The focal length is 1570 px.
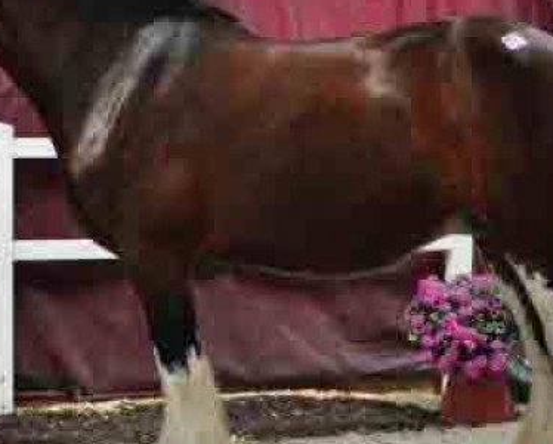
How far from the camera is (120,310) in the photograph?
6539mm

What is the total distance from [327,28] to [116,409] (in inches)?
74.1

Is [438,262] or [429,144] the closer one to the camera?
[429,144]

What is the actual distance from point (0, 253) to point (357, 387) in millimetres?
1728

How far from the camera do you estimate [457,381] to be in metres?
6.30

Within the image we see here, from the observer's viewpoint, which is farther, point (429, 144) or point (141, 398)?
point (141, 398)

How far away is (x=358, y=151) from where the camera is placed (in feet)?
15.0

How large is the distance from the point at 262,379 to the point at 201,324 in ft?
1.19

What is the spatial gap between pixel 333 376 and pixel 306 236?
2.32 m

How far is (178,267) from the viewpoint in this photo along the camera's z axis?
178 inches

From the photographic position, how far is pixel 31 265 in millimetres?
6409

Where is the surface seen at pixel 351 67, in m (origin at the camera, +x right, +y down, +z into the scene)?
(0.22, -0.46, 4.66)

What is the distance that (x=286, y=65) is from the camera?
15.2 feet

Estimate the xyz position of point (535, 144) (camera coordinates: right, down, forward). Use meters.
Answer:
(0.76, -0.23, 4.61)

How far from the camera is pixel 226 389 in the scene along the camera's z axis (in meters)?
6.72

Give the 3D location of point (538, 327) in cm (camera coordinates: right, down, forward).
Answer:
(79, 32, 477)

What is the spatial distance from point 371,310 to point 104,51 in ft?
8.52

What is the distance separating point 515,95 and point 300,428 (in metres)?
1.97

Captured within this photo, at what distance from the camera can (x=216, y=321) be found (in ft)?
22.0

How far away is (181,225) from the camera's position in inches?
177

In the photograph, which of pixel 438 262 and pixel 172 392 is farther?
pixel 438 262
